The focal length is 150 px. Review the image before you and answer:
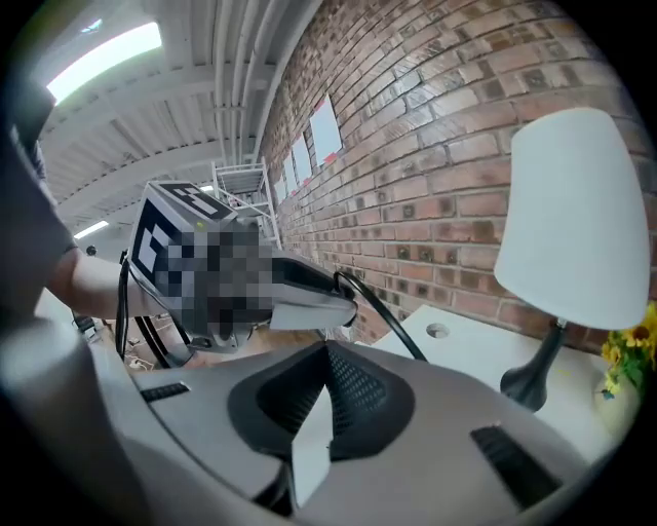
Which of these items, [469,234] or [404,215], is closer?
[469,234]

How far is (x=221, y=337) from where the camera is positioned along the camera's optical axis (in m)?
0.096

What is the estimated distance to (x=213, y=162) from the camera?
1.282 m

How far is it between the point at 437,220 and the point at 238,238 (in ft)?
1.410

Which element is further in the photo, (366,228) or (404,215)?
(366,228)

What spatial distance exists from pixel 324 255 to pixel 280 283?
2.672 feet

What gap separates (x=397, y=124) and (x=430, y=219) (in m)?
0.288

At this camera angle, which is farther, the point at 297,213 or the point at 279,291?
the point at 297,213

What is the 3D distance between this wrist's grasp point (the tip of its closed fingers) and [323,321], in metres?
0.013

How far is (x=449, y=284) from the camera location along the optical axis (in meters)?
0.353

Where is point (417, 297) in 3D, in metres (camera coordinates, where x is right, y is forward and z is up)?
(0.286, 0.451, -0.118)

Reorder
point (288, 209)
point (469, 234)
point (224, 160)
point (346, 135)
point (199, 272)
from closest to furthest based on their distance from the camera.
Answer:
point (199, 272) → point (469, 234) → point (346, 135) → point (288, 209) → point (224, 160)

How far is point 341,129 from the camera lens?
20.51 inches

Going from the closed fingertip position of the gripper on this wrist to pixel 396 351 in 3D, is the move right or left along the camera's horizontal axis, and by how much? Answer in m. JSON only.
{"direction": "right", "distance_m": 0.154}

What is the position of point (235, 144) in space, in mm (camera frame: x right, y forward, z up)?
(-1386, 1799, 1746)

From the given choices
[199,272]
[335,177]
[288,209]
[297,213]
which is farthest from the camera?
[288,209]

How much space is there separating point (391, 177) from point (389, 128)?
0.150 metres

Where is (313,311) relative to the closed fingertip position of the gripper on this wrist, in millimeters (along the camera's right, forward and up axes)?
(-4, 5, 15)

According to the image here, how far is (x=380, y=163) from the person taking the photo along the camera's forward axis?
43.6 cm

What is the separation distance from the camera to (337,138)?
55.5 centimetres

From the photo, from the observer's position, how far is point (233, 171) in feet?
4.705

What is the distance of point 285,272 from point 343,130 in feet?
2.122

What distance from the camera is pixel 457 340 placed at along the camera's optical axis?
263mm

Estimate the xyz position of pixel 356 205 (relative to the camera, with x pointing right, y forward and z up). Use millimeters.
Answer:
(113, 587, 216)

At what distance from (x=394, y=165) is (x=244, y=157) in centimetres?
303.7

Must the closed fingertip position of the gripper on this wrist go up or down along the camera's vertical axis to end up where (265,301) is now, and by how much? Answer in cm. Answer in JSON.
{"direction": "up", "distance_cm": 2.5}

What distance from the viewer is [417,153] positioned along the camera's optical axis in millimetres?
328
